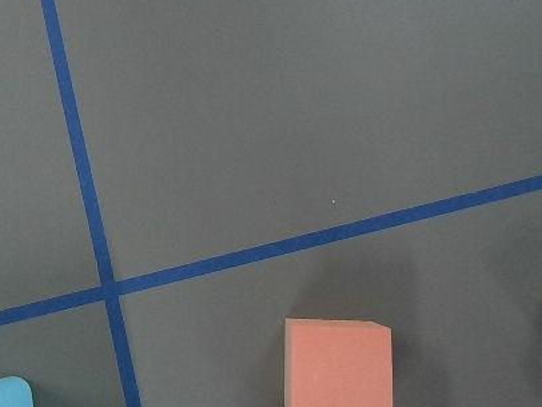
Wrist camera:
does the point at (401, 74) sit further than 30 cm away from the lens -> yes
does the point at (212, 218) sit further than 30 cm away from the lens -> yes
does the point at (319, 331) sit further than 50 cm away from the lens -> no
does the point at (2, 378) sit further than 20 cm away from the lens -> yes
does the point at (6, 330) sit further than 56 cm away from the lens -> no
